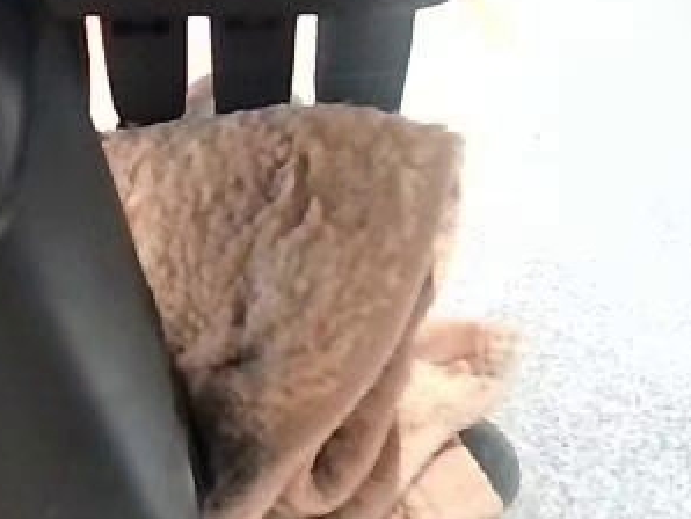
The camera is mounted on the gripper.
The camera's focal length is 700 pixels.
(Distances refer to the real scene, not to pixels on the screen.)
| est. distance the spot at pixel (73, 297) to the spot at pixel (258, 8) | 1.4 in |
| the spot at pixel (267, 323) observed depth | 3.1 in |
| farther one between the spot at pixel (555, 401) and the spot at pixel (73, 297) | the spot at pixel (555, 401) |
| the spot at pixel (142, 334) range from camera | 2.8 in |
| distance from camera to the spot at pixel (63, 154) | 2.2 in |
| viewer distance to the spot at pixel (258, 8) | 2.8 in |
